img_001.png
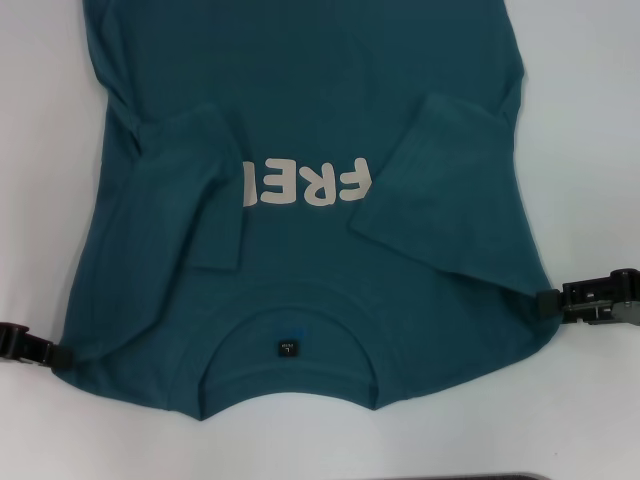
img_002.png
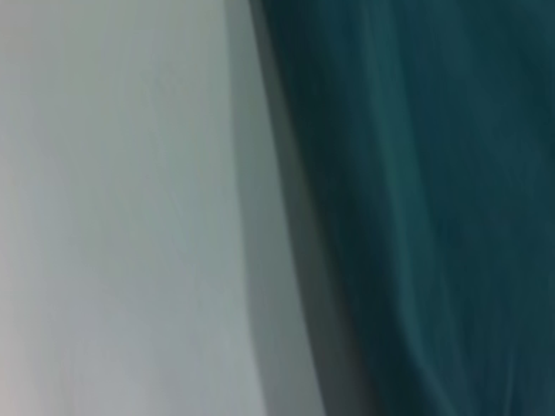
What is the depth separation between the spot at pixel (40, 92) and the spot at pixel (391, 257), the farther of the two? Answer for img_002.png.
1.6 inches
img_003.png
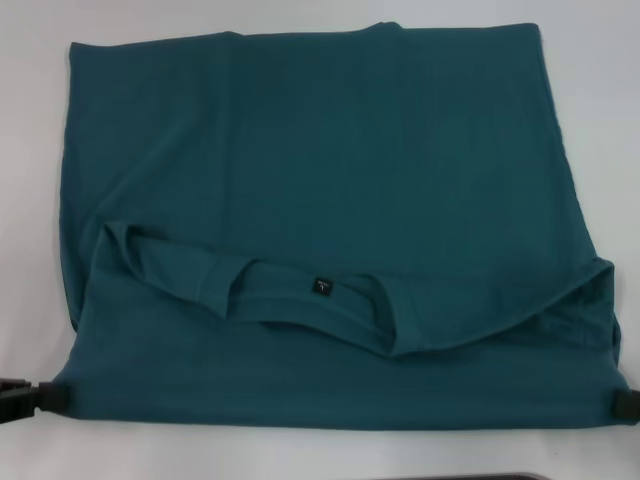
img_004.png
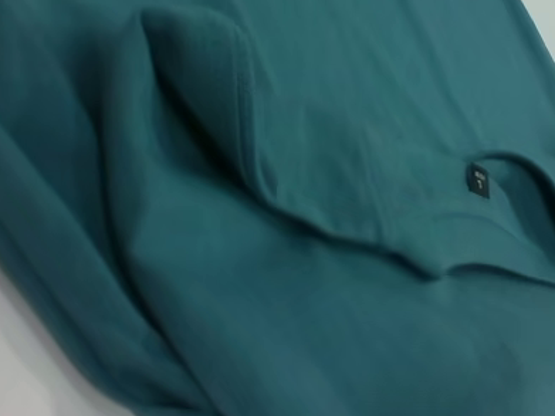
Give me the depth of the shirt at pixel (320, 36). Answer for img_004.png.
14.4 inches
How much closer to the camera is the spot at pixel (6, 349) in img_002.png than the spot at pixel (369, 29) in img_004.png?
10.1 inches
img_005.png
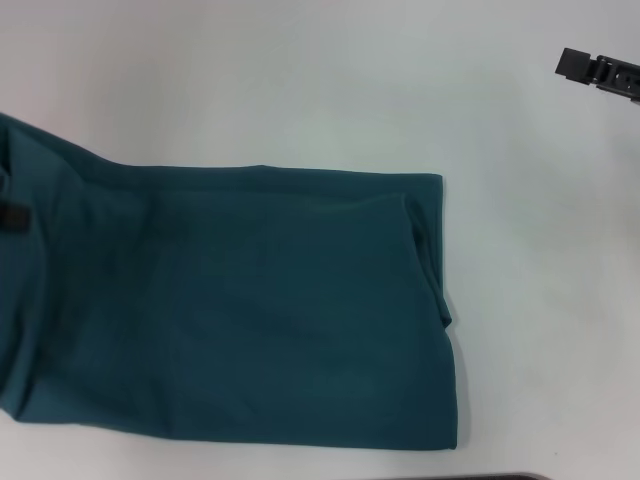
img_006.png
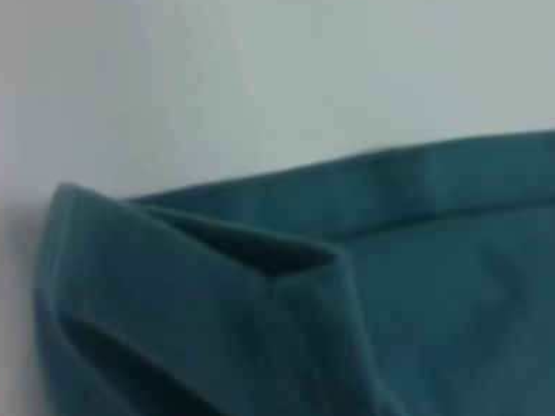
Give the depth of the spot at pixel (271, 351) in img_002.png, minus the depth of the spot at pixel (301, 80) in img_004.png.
-6.1 inches
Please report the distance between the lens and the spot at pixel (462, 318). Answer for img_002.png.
8.3 inches
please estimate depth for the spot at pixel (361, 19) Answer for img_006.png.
16.7 inches
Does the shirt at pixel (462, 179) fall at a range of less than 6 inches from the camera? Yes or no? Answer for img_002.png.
No
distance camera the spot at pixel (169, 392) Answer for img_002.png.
6.6 inches
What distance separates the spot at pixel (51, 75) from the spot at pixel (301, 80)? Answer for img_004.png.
5.0 inches
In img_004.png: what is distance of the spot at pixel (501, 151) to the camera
17.1 inches
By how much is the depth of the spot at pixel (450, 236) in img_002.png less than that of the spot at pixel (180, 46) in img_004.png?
2.0 inches
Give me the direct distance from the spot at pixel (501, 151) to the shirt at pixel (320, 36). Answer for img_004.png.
4.9 inches
